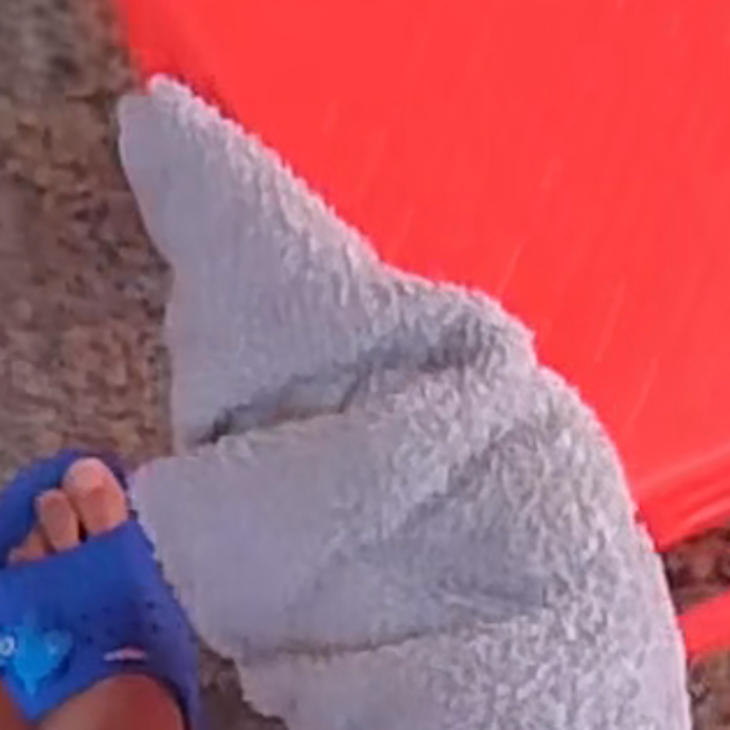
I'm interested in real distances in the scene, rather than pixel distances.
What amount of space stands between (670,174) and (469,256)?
0.177 ft

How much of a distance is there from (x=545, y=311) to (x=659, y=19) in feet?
0.262

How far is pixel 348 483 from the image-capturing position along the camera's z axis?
37.4cm

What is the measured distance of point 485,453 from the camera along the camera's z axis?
373mm

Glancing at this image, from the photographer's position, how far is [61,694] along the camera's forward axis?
77.5 centimetres

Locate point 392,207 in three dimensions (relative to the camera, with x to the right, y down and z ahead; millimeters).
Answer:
(7, -39, 412)

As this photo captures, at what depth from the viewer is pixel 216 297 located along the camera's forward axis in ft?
1.330

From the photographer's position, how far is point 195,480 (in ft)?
1.293

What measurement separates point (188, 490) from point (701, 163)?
0.150m

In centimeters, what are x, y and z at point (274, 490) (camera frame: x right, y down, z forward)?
(-2.1, 3.0, 38.3)

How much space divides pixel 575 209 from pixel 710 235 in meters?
0.034

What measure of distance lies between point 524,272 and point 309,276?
55mm

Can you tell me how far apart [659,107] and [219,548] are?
0.155 meters

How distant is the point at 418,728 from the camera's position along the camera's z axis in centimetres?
37.3

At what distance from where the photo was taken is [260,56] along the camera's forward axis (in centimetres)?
42.4

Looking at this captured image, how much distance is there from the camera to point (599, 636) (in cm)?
36.6

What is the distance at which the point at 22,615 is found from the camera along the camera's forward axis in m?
0.800

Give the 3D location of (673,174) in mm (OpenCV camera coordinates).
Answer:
(76, -46, 410)
